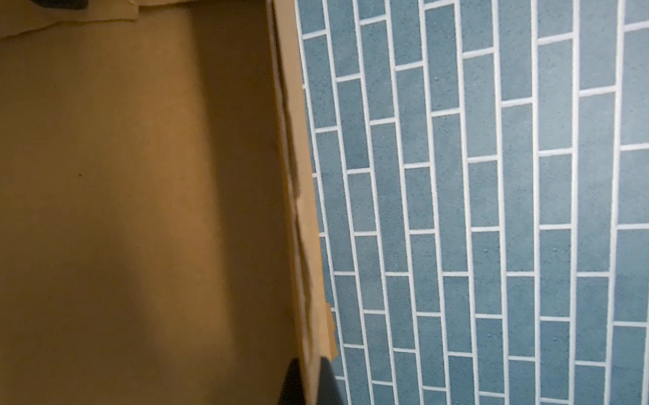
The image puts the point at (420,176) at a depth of 47.6 cm.
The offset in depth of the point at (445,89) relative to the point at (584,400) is -7.0 cm.
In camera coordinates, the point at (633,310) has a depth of 45.8 cm.
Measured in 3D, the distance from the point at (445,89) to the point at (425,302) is 29.4 cm.
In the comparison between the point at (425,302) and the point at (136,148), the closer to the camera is the point at (136,148).
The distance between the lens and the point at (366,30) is 44.2 cm.
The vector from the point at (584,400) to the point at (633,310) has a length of 14.6 cm.
